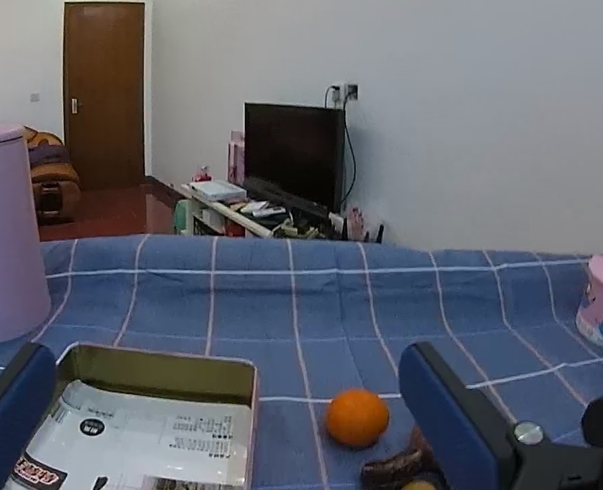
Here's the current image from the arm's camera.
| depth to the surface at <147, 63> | 390.0 cm. |
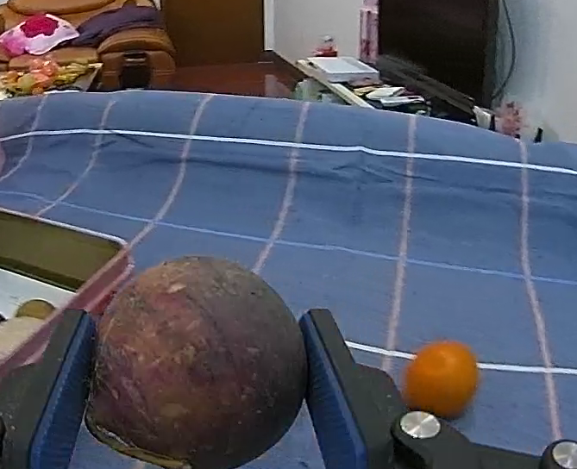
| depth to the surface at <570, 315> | 29.2 cm. |
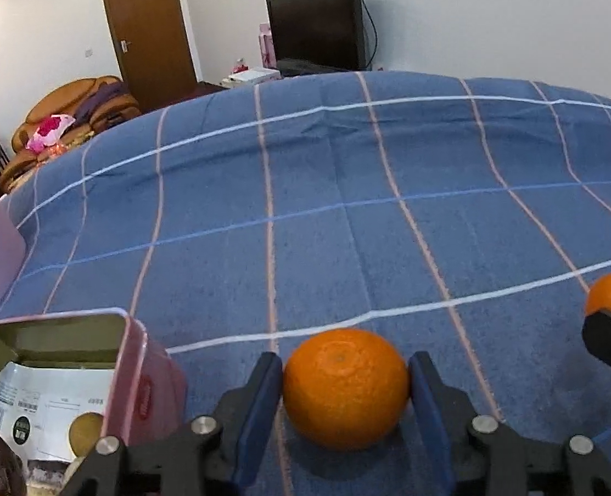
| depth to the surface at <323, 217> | 21.6 cm. |
